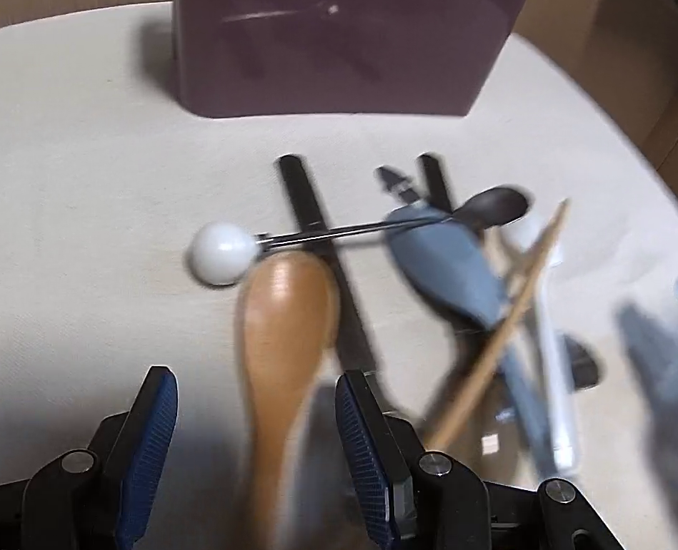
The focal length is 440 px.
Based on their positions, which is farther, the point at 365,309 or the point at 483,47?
the point at 483,47

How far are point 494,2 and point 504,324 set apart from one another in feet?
0.506

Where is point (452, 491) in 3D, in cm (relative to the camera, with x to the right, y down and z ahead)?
(2.3, 4.0, 7.3)

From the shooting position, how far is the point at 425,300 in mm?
167

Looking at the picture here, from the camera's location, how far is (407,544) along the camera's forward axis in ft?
0.220

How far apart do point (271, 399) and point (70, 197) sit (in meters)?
0.114

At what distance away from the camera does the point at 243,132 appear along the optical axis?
195 mm

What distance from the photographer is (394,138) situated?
0.722 feet

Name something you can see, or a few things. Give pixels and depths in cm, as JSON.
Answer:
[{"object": "chopstick", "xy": [504, 332], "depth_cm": 14.7}, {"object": "wooden spoon", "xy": [287, 316], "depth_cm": 14.2}, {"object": "white-ball utensil", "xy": [220, 252], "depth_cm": 14.1}, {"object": "grey-blue spoon", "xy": [449, 268], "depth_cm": 15.9}]

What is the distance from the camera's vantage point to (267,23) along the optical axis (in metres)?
0.161

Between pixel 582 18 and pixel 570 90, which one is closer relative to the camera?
pixel 570 90

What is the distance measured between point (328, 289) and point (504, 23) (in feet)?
0.555

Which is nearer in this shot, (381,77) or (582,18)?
(381,77)

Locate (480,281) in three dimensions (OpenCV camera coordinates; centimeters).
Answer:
(5.3, 0.3, 15.9)

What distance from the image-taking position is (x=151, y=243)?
0.149m

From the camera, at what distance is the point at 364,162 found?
0.203m

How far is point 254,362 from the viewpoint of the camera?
0.132 meters

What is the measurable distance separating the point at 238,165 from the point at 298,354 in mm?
91
